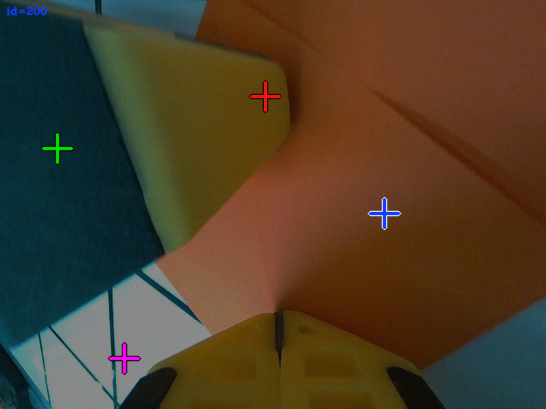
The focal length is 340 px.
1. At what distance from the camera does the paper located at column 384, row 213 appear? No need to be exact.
~7 cm
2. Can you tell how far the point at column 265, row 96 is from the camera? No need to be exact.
~7 cm
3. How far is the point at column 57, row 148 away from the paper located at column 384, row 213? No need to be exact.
~6 cm
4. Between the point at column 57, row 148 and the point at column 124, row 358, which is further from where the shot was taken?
the point at column 124, row 358
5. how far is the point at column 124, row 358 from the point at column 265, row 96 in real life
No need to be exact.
~16 cm
